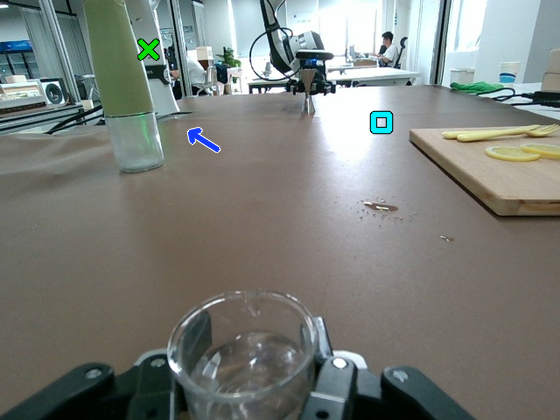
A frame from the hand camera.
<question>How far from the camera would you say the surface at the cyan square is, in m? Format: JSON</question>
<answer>{"result_m": 0.76}</answer>
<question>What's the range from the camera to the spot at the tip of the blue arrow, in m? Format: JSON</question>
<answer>{"result_m": 0.78}</answer>
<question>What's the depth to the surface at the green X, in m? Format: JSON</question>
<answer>{"result_m": 0.95}</answer>
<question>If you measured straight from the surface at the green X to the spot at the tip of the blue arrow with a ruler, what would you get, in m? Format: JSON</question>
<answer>{"result_m": 0.36}</answer>
